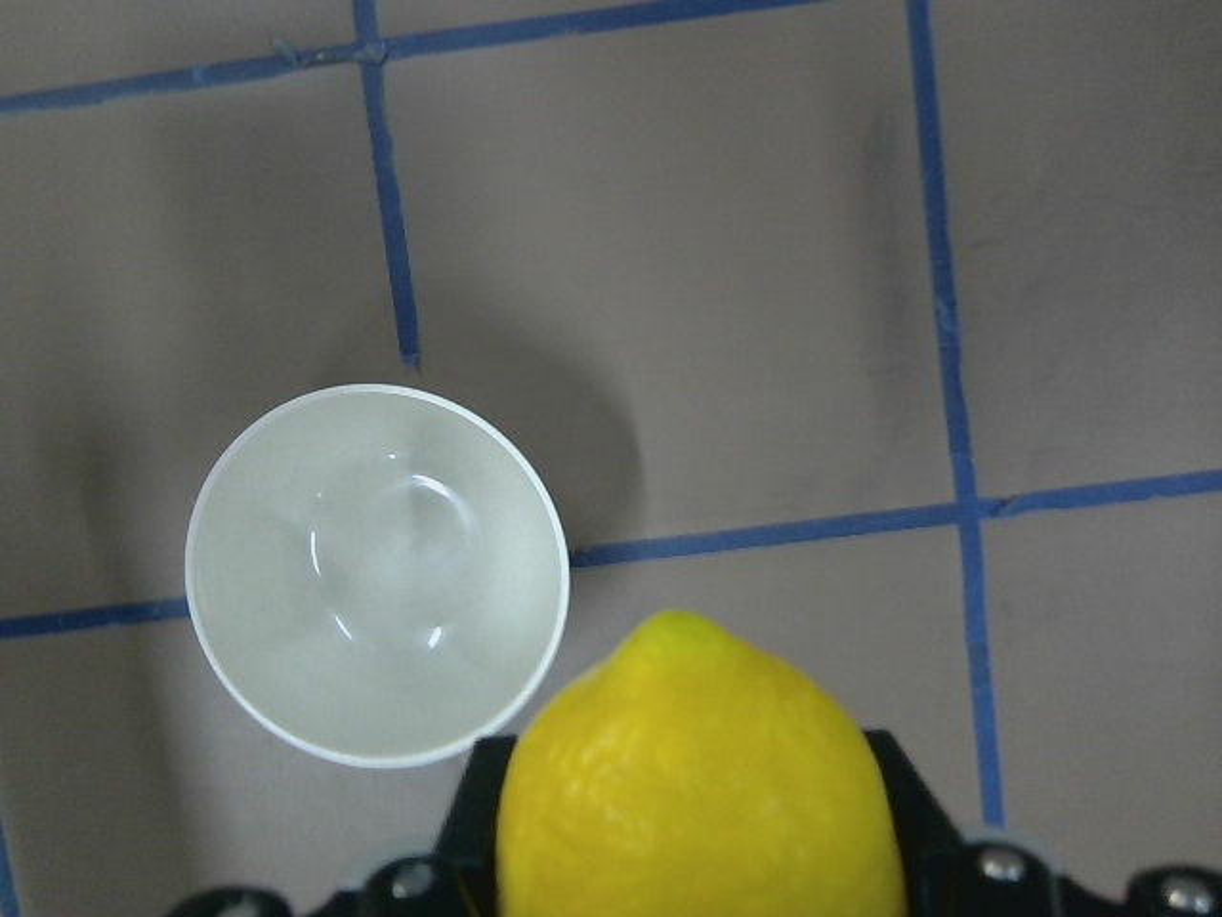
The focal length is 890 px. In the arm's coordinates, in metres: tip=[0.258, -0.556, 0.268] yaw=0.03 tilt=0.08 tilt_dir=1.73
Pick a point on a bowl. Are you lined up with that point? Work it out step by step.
Bowl: at (379, 554)
Spot straight below the gripper: (648, 561)
Error right in the image ≈ -0.126 m
Error up in the image ≈ 0.006 m
Image right, in the arm's axes = (cos(yaw), sin(yaw)) = (cos(0.03), sin(0.03)) = (1.000, 0.030)
Image up, in the arm's axes = (-sin(yaw), cos(yaw)) = (-0.030, 1.000)
Move = error right × image right + error up × image up = -0.126 × (1.000, 0.030) + 0.006 × (-0.030, 1.000) = (-0.126, 0.002) m
Goal = tip + move = (0.258, -0.556) + (-0.126, 0.002) = (0.132, -0.554) m
Length of the move = √((-0.126)² + 0.002²) = 0.126 m
Lined up (within 0.02 m)? 0.126 ≥ 0.02, so no
